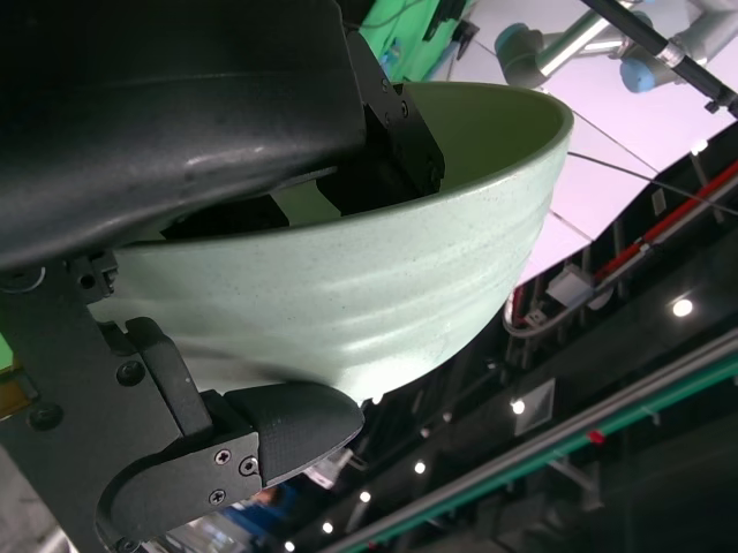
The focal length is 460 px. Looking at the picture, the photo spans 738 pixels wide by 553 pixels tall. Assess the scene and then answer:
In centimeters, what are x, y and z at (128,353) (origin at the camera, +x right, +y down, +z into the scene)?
(-3.7, 1.1, 6.6)

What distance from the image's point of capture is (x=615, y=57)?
1377mm

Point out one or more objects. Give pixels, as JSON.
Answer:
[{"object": "bowl", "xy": [381, 277]}]

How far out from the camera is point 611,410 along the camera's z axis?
3247 mm

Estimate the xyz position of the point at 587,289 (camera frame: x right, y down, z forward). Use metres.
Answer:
(2.127, 0.122, 4.538)

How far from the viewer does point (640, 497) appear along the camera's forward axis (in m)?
3.19

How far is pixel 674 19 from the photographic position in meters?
1.29

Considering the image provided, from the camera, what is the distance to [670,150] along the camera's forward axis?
1.77 metres

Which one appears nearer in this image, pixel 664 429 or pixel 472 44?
pixel 472 44

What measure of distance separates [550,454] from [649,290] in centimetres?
161.0

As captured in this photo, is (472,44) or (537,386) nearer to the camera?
(472,44)

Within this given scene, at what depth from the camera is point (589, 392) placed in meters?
3.77

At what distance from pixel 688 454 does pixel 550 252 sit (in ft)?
6.67

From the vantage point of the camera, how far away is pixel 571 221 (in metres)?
2.07

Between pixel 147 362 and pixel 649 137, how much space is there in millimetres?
2118

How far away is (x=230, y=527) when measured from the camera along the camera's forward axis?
596.7cm

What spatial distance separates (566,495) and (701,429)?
117.3 cm
